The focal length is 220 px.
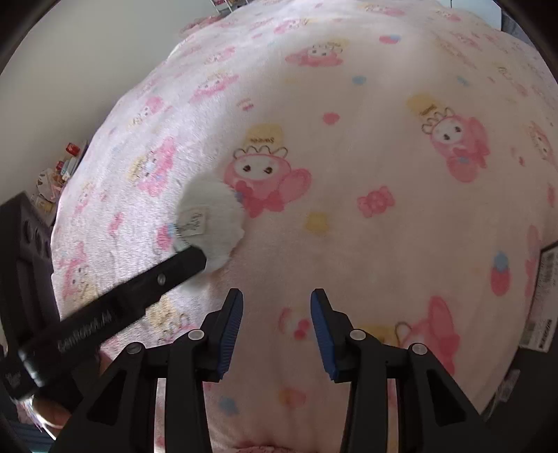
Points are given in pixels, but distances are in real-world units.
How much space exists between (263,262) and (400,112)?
0.634 feet

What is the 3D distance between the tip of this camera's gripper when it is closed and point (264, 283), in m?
0.030

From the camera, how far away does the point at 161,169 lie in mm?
227

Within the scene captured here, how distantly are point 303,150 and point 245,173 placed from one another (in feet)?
0.183

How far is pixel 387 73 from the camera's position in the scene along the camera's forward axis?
169 mm

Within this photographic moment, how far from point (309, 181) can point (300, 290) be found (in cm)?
8.7

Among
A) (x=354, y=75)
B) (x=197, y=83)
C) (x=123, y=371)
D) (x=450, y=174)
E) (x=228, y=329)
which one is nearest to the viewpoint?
(x=123, y=371)

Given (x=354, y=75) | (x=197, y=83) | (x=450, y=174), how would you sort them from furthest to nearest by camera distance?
(x=197, y=83)
(x=354, y=75)
(x=450, y=174)

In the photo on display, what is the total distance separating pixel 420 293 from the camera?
119 mm

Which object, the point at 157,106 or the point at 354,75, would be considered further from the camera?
the point at 157,106

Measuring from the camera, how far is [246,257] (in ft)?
0.544

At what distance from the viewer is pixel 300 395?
125 mm

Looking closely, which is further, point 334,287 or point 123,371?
point 334,287

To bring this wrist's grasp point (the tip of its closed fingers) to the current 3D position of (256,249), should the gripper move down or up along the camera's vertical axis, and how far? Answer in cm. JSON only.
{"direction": "up", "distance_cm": 2.7}

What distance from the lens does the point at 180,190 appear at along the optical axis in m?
0.208

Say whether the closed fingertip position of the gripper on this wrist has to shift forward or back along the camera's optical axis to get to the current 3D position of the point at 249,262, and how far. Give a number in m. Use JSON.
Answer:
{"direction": "forward", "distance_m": 0.035}

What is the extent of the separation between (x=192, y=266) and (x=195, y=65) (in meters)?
0.465

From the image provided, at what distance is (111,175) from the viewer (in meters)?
0.266

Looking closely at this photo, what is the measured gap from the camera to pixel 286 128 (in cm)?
19.2

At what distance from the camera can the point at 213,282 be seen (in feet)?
0.554

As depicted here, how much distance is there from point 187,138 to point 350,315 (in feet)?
0.852

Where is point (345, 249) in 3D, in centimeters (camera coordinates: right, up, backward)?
(4.8, -0.9, -14.5)

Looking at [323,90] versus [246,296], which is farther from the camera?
[323,90]

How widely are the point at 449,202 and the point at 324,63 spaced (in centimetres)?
22.7

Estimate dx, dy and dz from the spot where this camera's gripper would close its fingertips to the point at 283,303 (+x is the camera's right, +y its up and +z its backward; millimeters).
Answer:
(3, -11, -20)

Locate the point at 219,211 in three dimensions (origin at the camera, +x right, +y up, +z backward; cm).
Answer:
(-4.2, 1.9, -15.3)

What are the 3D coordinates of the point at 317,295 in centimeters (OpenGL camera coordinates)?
(2.2, -3.2, -11.2)
